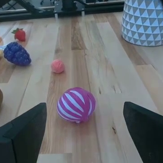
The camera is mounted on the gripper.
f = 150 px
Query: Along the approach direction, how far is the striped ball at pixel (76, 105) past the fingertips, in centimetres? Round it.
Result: About 7 centimetres.
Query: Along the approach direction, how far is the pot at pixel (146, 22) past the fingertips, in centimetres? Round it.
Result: About 26 centimetres.
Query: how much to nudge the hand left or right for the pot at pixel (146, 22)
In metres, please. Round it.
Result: Right by 0.16 metres.
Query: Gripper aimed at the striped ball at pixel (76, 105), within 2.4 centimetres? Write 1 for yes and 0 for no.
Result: 0
